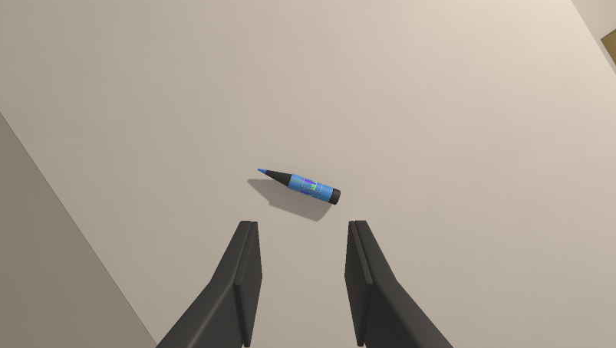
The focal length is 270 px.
Operator: Along the viewing direction, how far away is the marker located at column 305, row 185?
[a] 0.467 meters
[b] 0.193 meters
[c] 0.726 meters
[d] 0.300 meters
Robot: [d] 0.300 meters
Operator: Can you tell how far the surface at column 63, row 107 is from the camera?
[a] 0.191 meters
[b] 0.122 meters
[c] 0.299 meters
[d] 0.468 meters
Robot: [c] 0.299 meters
Operator: Given the surface at column 239, row 212 and the surface at column 117, row 341, return the one farther from the camera.
[a] the surface at column 239, row 212
[b] the surface at column 117, row 341
Robot: [b] the surface at column 117, row 341
Operator: If I'm looking through this camera, how far away is the surface at column 443, row 236?
[a] 0.194 meters
[b] 0.331 meters
[c] 0.114 meters
Robot: [b] 0.331 meters
